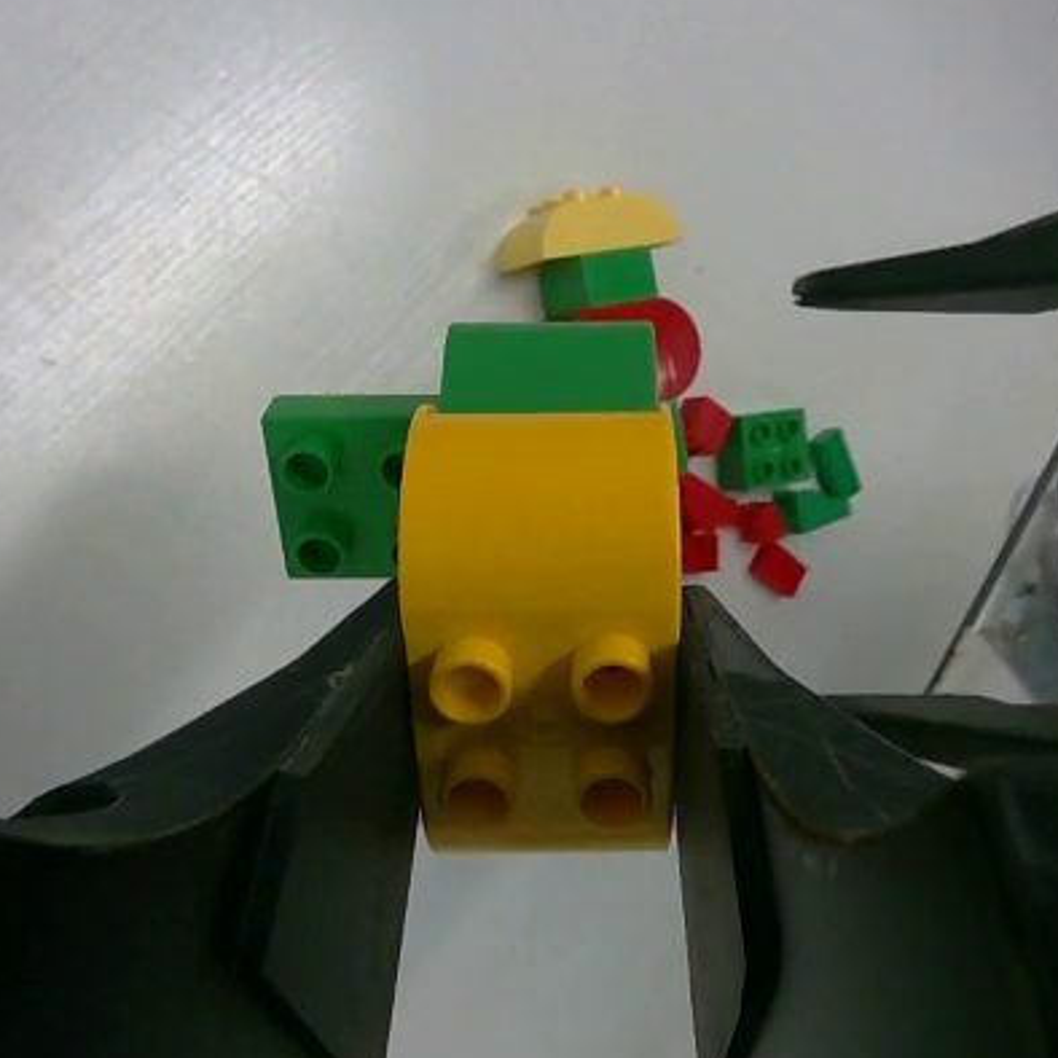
To centre the green lego @ x=331, y=447, which direction would be counterproductive to pan, left or right?
A. left
B. right
B

If a robot told to pick up whichever of the green lego @ x=331, y=447 or the yellow curved lego @ x=541, y=519 is on the right grabbed the wrong one, which did it grab?
A. the yellow curved lego
B. the green lego
B

Measuring in pixels up from the bottom edge of the photo, is the yellow curved lego @ x=541, y=519 at a greater height than the green square brick @ x=600, y=277?
A. yes
B. no
B

